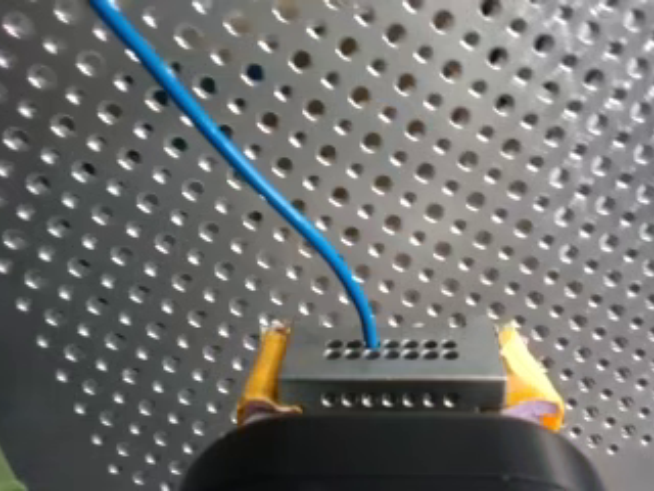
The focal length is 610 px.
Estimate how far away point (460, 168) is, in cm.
28.0
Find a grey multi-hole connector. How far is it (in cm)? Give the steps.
Location: (432, 373)
Edge pixels: (283, 365), (501, 365)
Span in the image = 501 - 283 = 218 px
Physical span ≈ 4.0 cm
Depth = focal length × physical span / span in the image = 610 × 4.0 / 218 = 11.2 cm
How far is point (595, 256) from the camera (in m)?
0.306
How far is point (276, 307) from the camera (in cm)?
29.7
